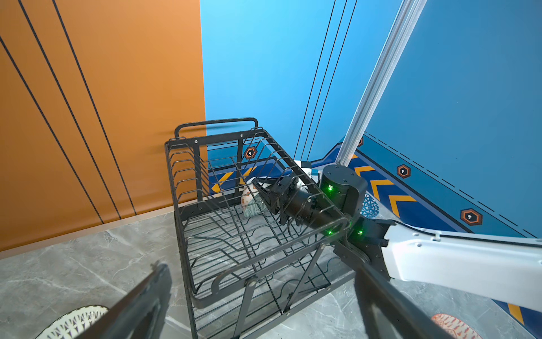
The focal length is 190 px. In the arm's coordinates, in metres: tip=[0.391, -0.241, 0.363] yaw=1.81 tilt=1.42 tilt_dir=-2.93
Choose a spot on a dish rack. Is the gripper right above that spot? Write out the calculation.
Dish rack: pixel (216, 138)
Going straight down, the gripper lands: below the picture
Gap right in the picture ≈ -0.078 m
Gap up in the picture ≈ 0.303 m
Picture right, in the arm's axes = (cos(yaw), sin(yaw)) = (cos(1.81), sin(1.81)) = (-0.237, 0.972)
Picture up, in the arm's axes = (-sin(yaw), cos(yaw)) = (-0.972, -0.237)
Move = gap right × picture right + gap up × picture up = -0.078 × (-0.237, 0.972) + 0.303 × (-0.972, -0.237) = (-0.276, -0.148) m
Target = tip + move = (0.391, -0.241) + (-0.276, -0.148) = (0.115, -0.389) m
Distance to move = √((-0.276)² + (-0.148)²) = 0.313 m
Lined up (within 0.02 m)? 0.313 ≥ 0.02, so no
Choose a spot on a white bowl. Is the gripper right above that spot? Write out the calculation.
White bowl: pixel (73, 321)
Going straight down, the gripper lands: below the picture
Gap right in the picture ≈ -0.253 m
Gap up in the picture ≈ 0.067 m
Picture right, in the arm's axes = (cos(yaw), sin(yaw)) = (cos(1.81), sin(1.81)) = (-0.237, 0.972)
Picture up, in the arm's axes = (-sin(yaw), cos(yaw)) = (-0.972, -0.237)
Move = gap right × picture right + gap up × picture up = -0.253 × (-0.237, 0.972) + 0.067 × (-0.972, -0.237) = (-0.005, -0.262) m
Target = tip + move = (0.391, -0.241) + (-0.005, -0.262) = (0.386, -0.503) m
Distance to move = √((-0.005)² + (-0.262)²) = 0.262 m
Lined up (within 0.02 m)? 0.262 ≥ 0.02, so no
